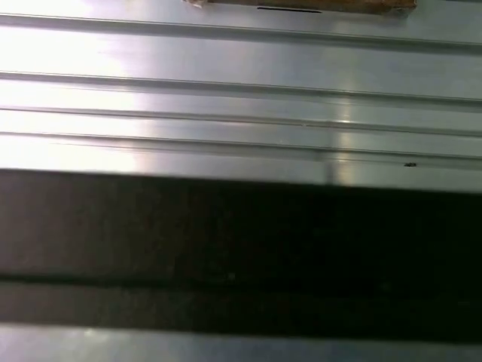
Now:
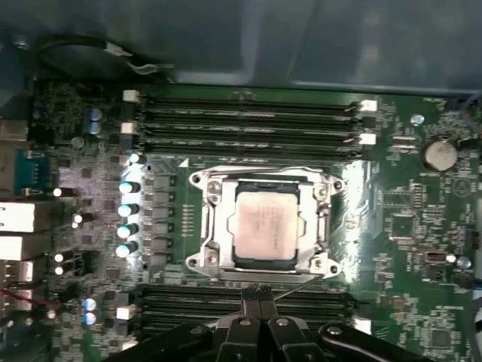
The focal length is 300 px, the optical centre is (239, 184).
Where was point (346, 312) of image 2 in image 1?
out of view
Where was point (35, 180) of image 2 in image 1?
out of view
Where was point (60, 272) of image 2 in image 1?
out of view
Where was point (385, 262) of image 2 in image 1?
out of view
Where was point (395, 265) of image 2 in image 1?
out of view
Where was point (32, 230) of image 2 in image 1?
out of view
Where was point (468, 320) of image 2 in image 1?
out of view
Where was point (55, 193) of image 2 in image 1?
out of view
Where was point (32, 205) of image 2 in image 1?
out of view
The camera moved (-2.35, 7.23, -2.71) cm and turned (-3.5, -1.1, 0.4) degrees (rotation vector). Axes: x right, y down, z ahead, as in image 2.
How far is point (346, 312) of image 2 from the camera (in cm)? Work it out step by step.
Match in image 1: out of view, so can't triangulate
Depth by eye: about 19.1 cm
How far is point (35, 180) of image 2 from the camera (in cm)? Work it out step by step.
Match in image 1: out of view, so can't triangulate
Depth by eye: about 19.4 cm
